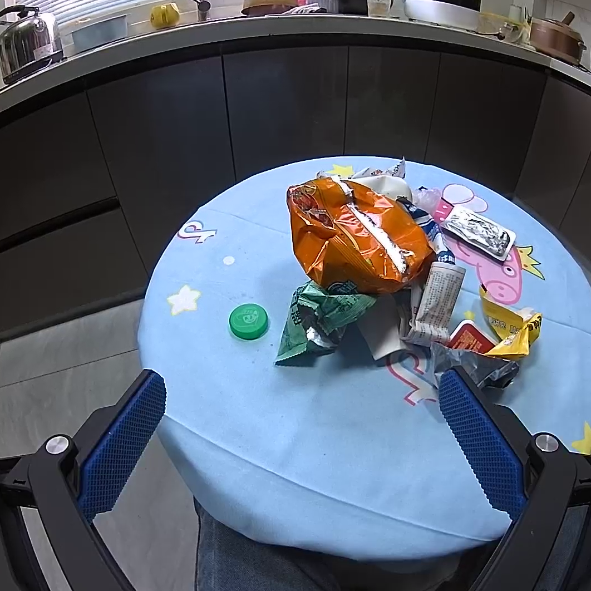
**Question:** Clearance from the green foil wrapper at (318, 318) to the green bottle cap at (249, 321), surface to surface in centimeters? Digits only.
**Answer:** 2.4

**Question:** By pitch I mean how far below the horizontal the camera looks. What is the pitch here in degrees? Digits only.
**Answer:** 48

